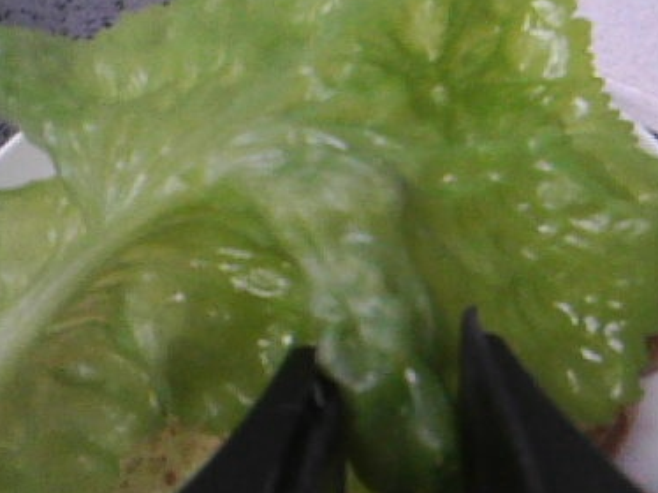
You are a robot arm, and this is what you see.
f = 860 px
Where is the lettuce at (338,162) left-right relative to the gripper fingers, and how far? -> The horizontal offset in the image from the tool tip to the lettuce at (338,162) is 9 millimetres left.
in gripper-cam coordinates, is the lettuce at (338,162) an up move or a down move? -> The gripper, to aim squarely at the lettuce at (338,162), must move in the image up.
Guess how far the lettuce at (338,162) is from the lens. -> The lettuce at (338,162) lies at roughly 118 millimetres from the camera.
